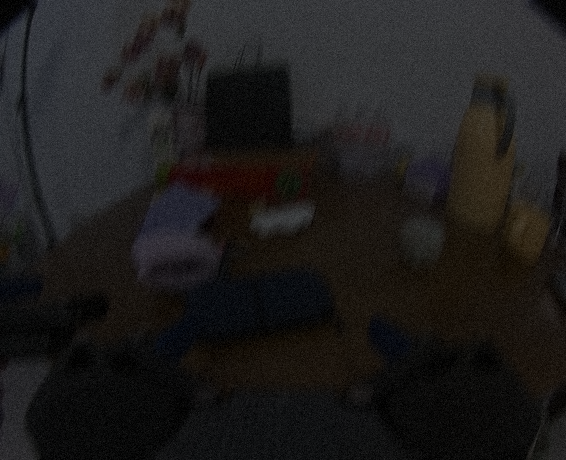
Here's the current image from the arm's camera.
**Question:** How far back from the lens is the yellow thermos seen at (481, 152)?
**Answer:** 36.0 cm.

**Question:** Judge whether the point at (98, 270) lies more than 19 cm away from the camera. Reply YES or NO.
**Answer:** YES.

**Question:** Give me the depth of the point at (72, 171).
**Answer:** 94.1 cm.

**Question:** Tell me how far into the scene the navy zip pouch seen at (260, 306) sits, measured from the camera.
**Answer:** 22.9 cm.

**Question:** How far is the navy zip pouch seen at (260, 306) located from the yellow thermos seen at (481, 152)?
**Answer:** 47.4 cm.

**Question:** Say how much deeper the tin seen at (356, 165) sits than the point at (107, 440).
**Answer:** 65.1 cm.

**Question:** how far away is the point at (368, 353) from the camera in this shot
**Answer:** 21.1 cm.

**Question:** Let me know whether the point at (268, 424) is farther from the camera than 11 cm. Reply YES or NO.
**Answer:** NO.

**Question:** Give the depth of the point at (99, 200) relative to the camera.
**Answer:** 101.1 cm.

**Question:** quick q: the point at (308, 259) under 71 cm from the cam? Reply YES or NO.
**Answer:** YES.

